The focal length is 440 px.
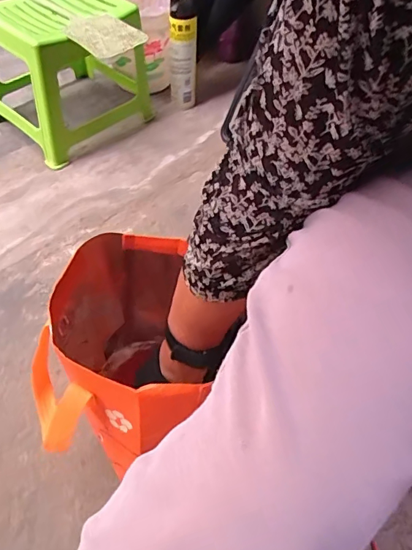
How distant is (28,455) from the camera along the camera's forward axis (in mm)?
614

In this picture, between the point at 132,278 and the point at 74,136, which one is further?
the point at 74,136

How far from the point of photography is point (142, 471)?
26.0cm

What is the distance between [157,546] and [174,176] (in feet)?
2.777

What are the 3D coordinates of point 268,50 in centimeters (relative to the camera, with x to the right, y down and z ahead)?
(3.5, -13.0, 25.8)

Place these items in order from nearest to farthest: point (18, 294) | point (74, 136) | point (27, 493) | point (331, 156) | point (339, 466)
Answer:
point (339, 466) < point (331, 156) < point (27, 493) < point (18, 294) < point (74, 136)

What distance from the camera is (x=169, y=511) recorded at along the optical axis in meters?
0.225

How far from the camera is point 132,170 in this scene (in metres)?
1.007

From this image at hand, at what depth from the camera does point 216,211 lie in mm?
343

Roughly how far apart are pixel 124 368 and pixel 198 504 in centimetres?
49.5

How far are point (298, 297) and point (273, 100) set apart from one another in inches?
4.51

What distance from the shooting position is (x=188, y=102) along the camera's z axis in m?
1.155

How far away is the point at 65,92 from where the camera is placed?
3.802 feet

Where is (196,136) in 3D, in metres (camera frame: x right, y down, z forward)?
(-0.027, -0.345, 1.097)

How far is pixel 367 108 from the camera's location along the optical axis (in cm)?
22.8

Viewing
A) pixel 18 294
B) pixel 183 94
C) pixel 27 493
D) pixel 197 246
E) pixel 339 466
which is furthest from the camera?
pixel 183 94

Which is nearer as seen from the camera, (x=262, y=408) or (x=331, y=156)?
(x=262, y=408)

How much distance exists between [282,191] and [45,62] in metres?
0.742

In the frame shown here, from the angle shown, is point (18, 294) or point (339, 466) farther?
point (18, 294)

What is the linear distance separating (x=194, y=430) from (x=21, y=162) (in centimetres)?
93.8

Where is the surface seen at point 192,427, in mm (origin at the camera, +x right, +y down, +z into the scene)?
(-8, 82, 244)

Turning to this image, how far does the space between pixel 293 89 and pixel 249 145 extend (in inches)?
2.33

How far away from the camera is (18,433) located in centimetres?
63.0
